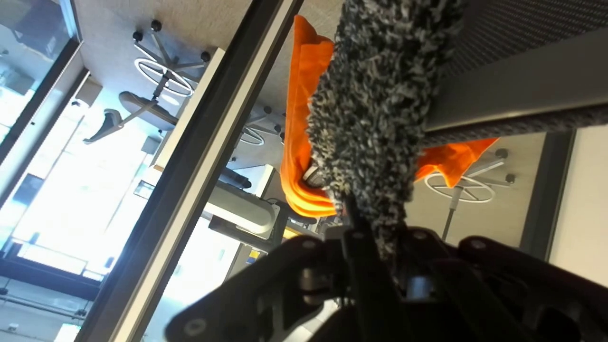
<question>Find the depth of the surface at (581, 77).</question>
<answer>The surface at (581, 77) lies at roughly 95 mm from the camera.</answer>
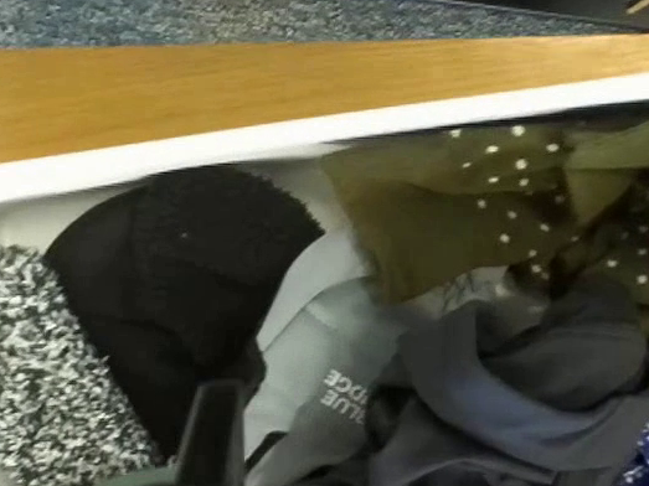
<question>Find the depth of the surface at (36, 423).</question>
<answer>The surface at (36, 423) lies at roughly 403 mm from the camera.</answer>
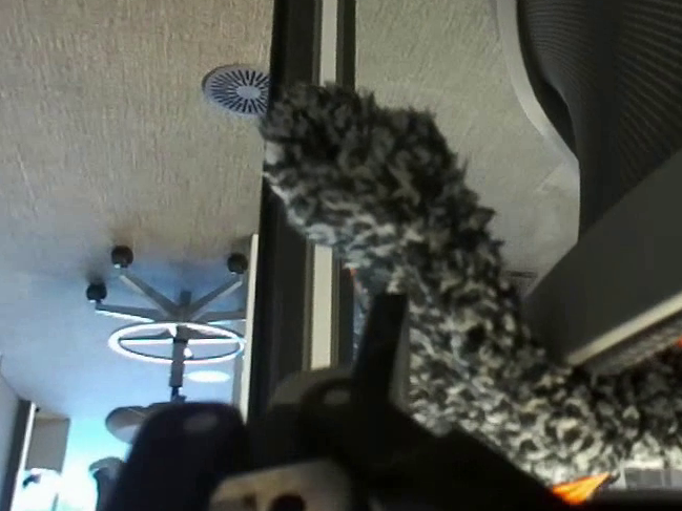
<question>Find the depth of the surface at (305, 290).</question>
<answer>The surface at (305, 290) lies at roughly 849 mm from the camera.</answer>
